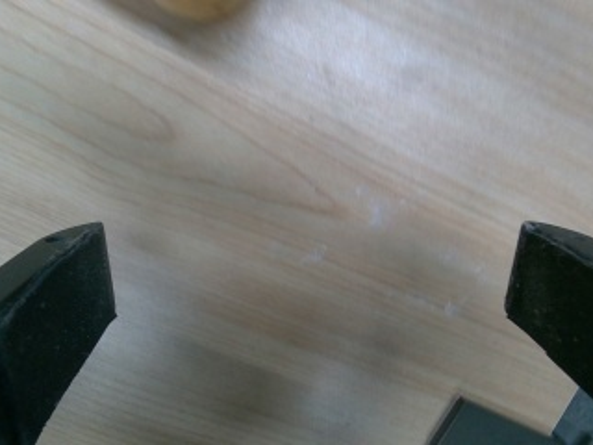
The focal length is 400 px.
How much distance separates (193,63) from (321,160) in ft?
0.133

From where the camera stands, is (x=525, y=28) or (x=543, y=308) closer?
(x=543, y=308)

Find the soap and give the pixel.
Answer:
[197,6]

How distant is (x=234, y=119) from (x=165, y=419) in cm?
9.0

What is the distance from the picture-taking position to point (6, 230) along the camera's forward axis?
4.04 inches

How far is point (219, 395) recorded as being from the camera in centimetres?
11.9

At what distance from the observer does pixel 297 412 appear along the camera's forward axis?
0.123 m

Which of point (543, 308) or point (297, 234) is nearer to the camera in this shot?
point (543, 308)

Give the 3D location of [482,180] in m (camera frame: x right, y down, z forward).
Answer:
(0.052, -0.012, 0.114)

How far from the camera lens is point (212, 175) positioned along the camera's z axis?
10.6 cm

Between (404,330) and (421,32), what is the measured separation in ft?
0.272

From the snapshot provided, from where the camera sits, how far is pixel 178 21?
97mm

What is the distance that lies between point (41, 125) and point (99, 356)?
0.065 m

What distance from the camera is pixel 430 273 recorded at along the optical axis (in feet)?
0.387

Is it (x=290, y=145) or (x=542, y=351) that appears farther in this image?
(x=542, y=351)

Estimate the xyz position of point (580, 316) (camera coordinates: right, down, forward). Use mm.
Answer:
(50, 17, 72)

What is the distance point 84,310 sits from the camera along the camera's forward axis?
0.221ft

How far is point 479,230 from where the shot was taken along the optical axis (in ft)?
0.383
